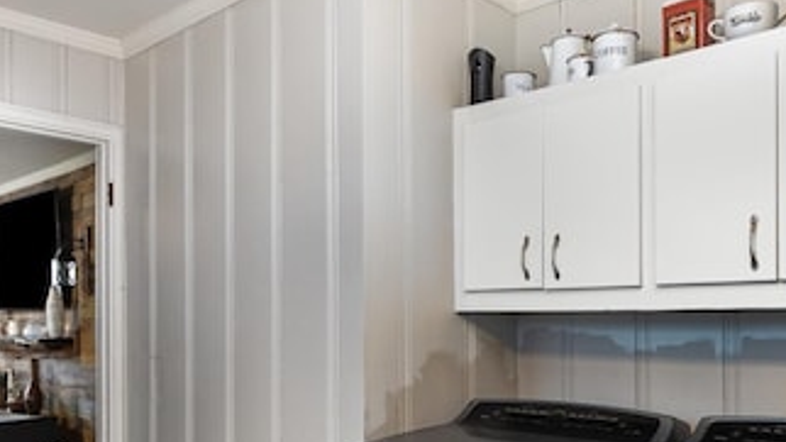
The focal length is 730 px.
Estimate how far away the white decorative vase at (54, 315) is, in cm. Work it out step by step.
Opposite edges: (55, 285), (55, 338)
Physical size: about 35.1 cm
Apparent size = 338 - 285 = 53 px
Distance from the camera = focal length * physical size / apparent size = 730 * 35.1 / 53 = 483.5 cm
